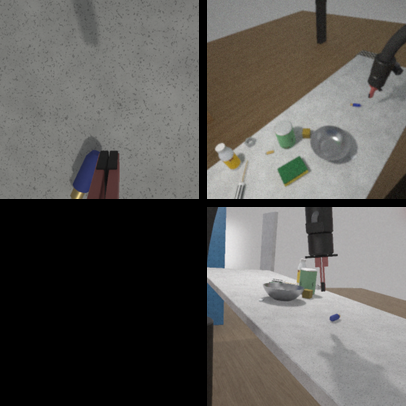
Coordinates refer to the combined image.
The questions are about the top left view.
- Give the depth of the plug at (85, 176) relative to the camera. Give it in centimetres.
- 23.7 centimetres.
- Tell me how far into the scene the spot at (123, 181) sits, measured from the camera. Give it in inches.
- 9.7 inches.
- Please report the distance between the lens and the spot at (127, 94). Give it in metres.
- 0.237 metres.
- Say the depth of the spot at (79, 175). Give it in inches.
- 9.5 inches.
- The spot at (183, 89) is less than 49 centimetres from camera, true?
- Yes.
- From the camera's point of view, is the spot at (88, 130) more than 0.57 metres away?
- No.
